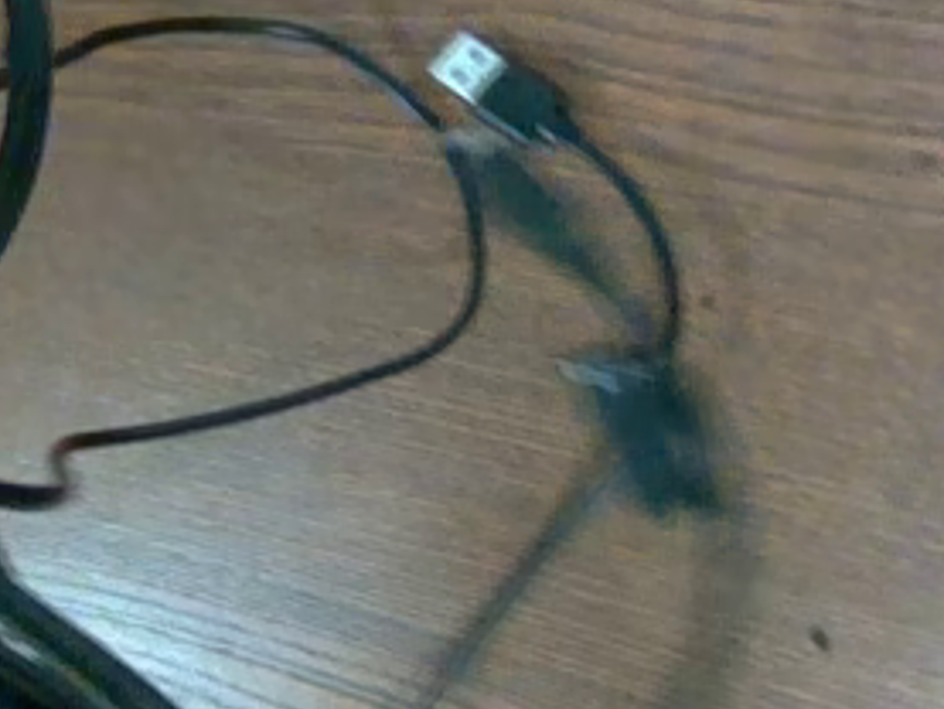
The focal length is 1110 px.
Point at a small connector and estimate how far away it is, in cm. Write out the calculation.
Location: (516, 97)
Edges: (439, 55), (568, 132)
Size in the image = sqrt((568 - 439)**2 + (132 - 55)**2) = 150 px
Physical size ~ 3.6 cm
Distance from the camera = focal length * physical size / size in the image = 1110 * 3.6 / 150 = 26.6 cm
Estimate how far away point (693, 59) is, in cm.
23.5
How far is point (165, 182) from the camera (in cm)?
30.1
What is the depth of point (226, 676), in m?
0.320
